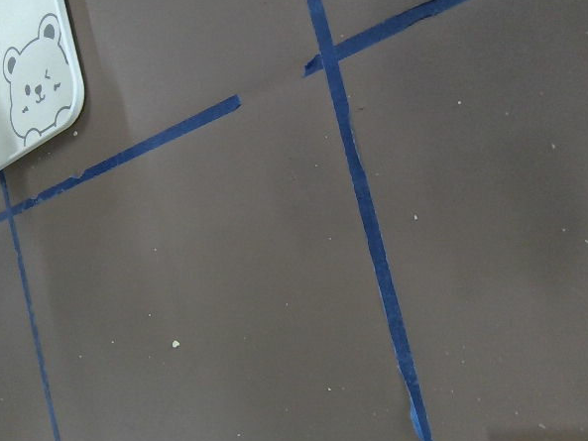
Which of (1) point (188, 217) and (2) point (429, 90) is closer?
(2) point (429, 90)

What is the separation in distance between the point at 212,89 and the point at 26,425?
437mm

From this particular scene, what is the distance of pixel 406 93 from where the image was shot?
25.7 centimetres

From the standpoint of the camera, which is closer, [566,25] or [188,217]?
[566,25]

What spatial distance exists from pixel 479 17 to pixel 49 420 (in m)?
0.533

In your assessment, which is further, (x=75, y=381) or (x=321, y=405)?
(x=75, y=381)

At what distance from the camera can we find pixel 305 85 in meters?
0.290

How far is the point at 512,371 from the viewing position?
0.794 ft

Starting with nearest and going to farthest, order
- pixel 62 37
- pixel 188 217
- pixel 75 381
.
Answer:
pixel 188 217, pixel 62 37, pixel 75 381

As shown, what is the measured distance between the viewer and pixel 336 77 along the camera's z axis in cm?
27.8

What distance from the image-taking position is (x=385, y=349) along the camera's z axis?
0.912ft

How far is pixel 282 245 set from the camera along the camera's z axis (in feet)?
1.018

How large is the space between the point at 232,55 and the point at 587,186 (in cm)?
23.0

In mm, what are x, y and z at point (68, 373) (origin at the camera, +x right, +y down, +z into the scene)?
(-223, 151, 454)

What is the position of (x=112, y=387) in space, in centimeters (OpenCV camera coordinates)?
(-16.6, 15.3, 42.0)

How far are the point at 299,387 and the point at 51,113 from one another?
1.101ft

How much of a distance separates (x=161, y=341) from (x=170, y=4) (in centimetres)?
26.6

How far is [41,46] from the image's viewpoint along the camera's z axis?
1.403 ft

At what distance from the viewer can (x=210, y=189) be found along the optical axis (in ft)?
1.112

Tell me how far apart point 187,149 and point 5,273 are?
0.997ft

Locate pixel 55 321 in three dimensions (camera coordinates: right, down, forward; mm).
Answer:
(-239, 101, 459)

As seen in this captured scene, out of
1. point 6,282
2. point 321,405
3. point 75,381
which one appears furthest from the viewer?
point 6,282

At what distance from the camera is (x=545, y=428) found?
23.6 cm
